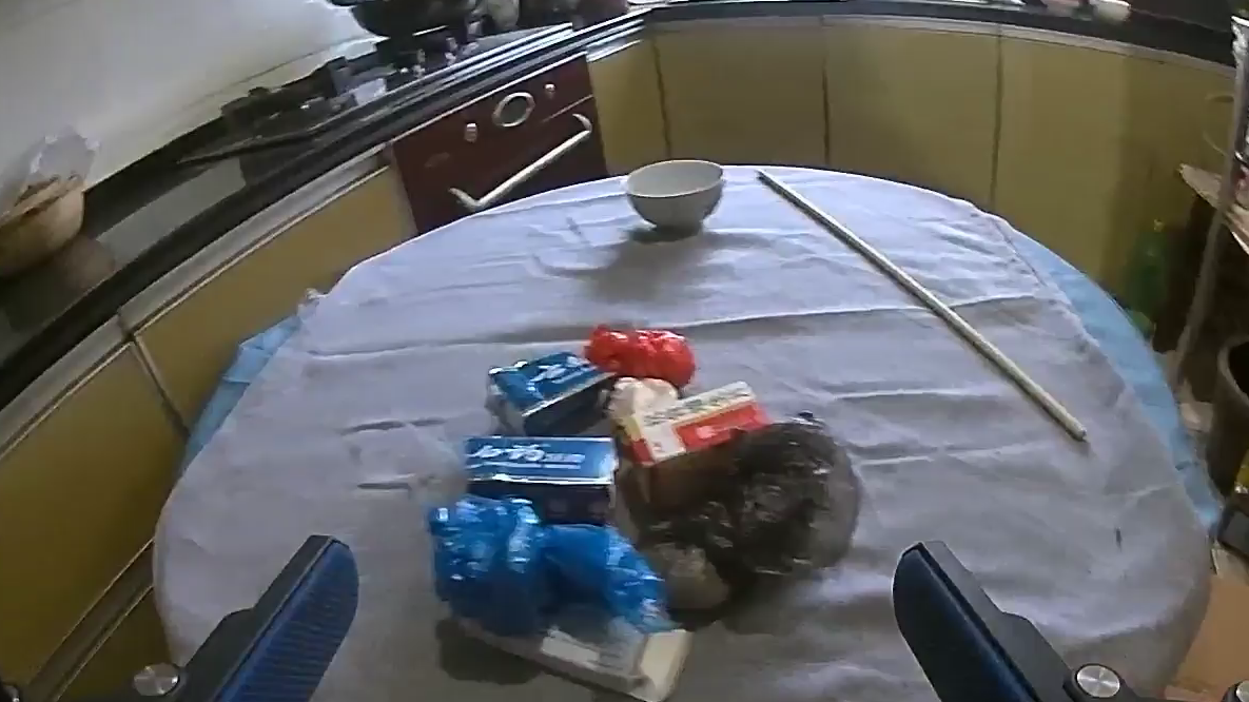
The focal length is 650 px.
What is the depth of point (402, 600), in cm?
35.3
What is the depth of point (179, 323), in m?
0.56
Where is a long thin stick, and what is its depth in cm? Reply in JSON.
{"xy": [1070, 424], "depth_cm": 36.8}
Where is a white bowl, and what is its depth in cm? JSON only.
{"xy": [671, 195], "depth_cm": 65.9}
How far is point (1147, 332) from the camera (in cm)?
124.4
